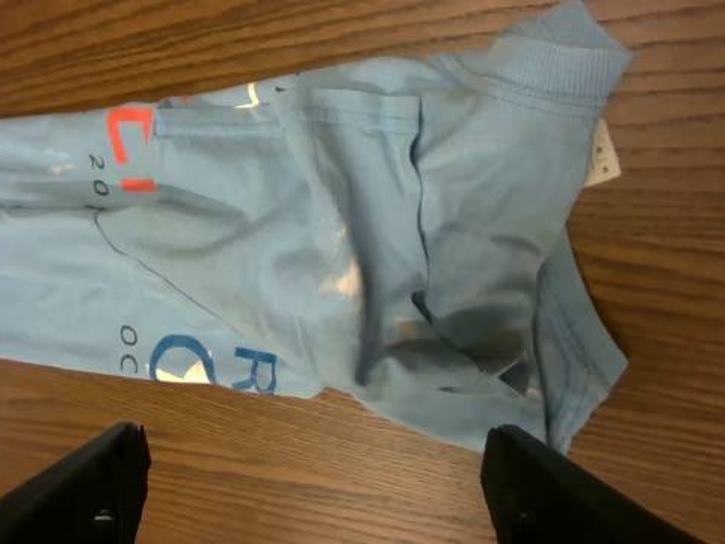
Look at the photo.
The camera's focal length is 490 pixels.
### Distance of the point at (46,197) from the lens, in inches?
11.7 inches.

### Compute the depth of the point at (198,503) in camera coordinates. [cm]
33.3 centimetres.

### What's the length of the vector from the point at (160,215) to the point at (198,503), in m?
0.208 metres.

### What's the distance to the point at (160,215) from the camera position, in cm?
25.6 centimetres.

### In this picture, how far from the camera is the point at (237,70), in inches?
10.0 inches.

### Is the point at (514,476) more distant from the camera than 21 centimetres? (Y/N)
N.

